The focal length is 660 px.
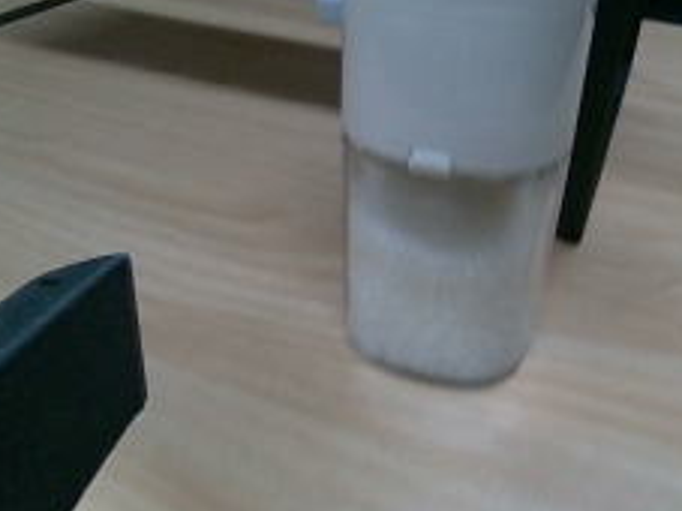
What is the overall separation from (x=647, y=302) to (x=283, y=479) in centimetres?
16.5

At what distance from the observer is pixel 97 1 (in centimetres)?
56.9

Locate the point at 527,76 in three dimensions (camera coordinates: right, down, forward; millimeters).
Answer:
(52, -50, 176)

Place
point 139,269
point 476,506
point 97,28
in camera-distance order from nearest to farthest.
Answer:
point 476,506 < point 139,269 < point 97,28

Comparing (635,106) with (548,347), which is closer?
(548,347)

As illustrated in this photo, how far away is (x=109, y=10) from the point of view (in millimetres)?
550

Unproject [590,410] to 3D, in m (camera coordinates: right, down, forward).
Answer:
(0.087, 0.054, 0.222)

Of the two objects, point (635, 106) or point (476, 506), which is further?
point (635, 106)

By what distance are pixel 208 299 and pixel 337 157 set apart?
127 millimetres

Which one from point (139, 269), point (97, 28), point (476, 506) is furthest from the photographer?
point (97, 28)

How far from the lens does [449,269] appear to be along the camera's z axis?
0.681 ft

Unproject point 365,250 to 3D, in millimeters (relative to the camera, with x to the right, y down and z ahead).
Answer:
(9, -2, 221)

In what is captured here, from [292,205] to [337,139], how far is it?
73 mm

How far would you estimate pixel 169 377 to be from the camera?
235mm

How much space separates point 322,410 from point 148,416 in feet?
0.186

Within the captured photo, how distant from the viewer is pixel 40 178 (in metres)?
0.338

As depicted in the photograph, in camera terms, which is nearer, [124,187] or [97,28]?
[124,187]

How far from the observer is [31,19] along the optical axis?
0.527 m

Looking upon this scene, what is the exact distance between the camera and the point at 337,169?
34.9 cm

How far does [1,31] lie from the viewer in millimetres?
505

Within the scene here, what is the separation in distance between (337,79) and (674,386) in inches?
11.75

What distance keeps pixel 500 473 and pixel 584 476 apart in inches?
1.04

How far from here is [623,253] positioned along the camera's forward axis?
29.1 centimetres
